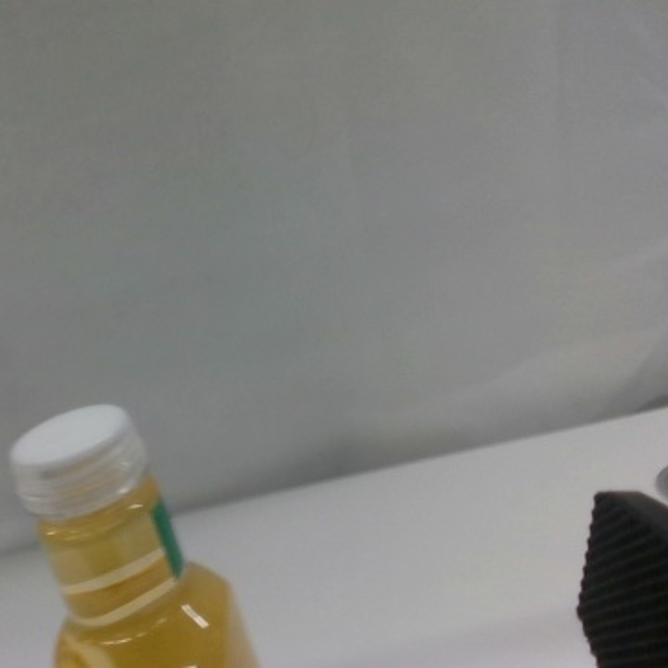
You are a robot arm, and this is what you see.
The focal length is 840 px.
Operator: Would the white cap at <78, 457> have to move leftward in the picture to reach its centre?
Robot: no
Operator: If y counts upward from the bottom of the image, does max(y of the white cap at <78, 457>, y of the bottle at <153, 618>) equal the y of the white cap at <78, 457>?
Robot: yes
